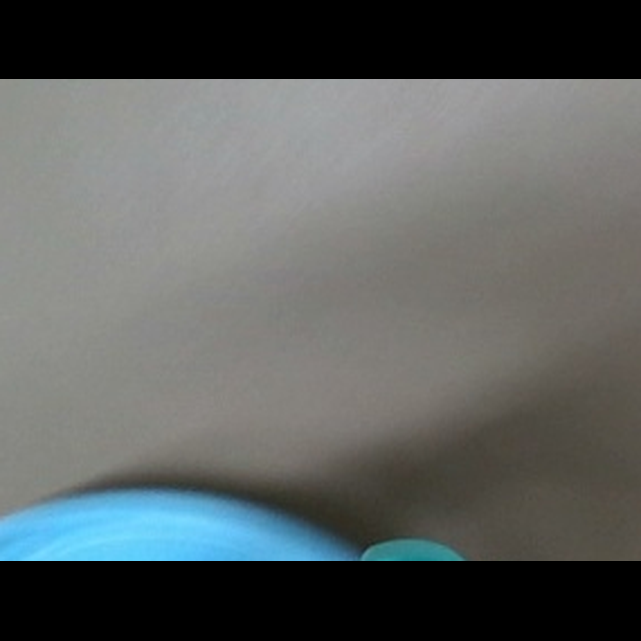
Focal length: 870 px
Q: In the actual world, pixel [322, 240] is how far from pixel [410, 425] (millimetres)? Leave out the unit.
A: 60
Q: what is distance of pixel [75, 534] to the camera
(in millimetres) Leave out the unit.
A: 266
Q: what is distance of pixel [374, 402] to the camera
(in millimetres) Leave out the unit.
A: 260
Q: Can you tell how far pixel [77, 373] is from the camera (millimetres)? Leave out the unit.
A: 272
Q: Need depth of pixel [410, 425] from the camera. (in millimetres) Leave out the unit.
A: 259
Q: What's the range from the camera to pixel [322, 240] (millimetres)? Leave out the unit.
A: 253
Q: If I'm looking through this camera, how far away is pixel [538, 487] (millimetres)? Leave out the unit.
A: 257
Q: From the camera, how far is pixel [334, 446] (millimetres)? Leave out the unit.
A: 264
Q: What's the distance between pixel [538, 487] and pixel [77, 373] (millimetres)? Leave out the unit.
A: 141
